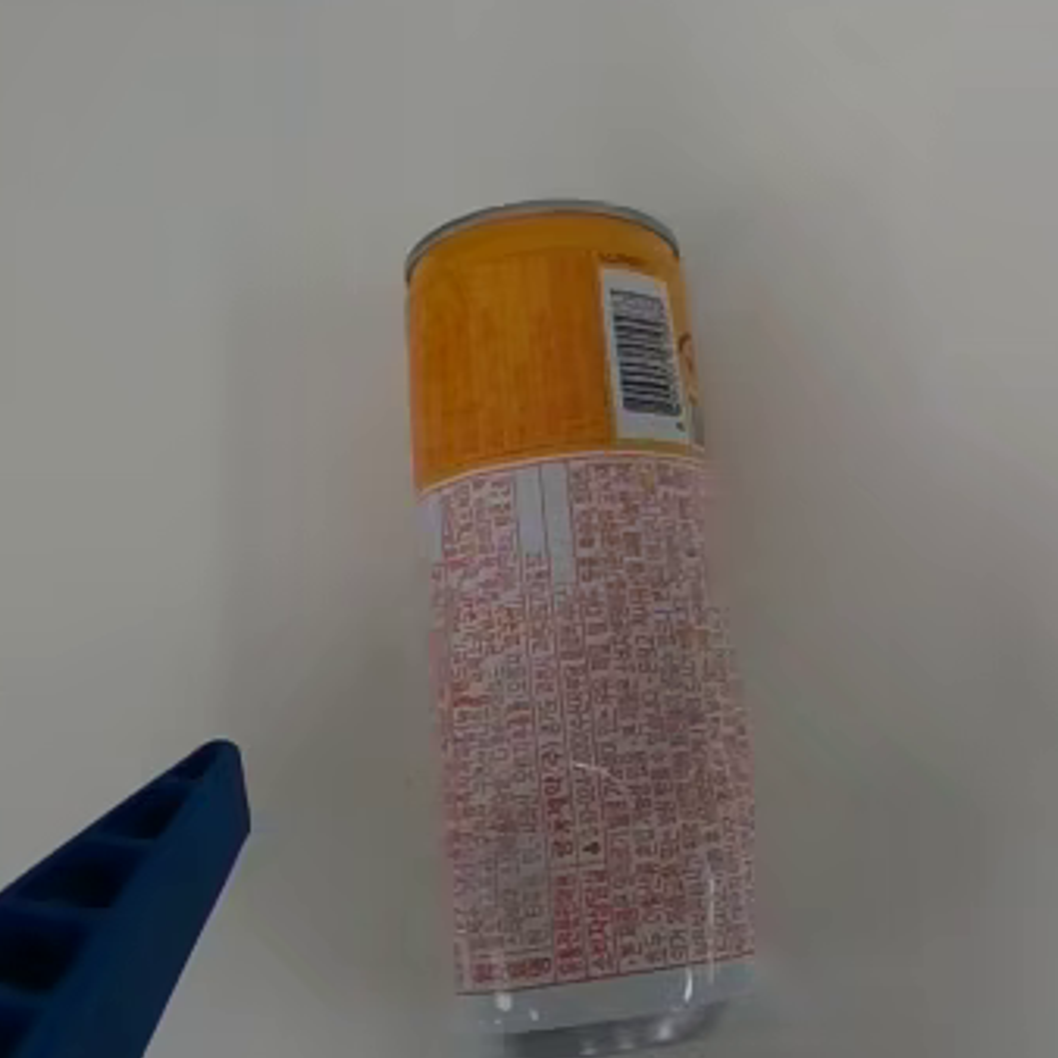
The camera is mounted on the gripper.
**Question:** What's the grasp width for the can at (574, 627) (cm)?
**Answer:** 4.6 cm

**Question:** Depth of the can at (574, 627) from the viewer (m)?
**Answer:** 0.188 m

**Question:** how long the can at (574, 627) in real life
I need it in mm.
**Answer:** 132 mm

